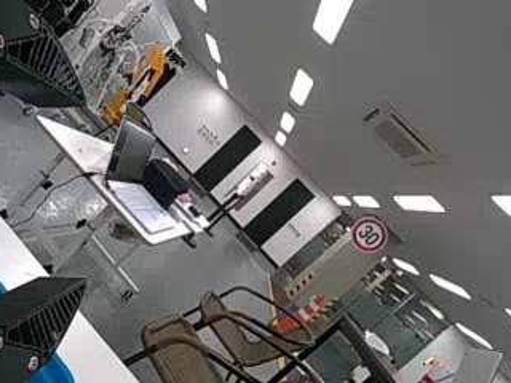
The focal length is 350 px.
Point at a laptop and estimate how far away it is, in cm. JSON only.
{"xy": [136, 141], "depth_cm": 131.6}
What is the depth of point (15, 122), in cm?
300.4
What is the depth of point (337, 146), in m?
5.776
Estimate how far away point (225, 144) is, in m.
8.534
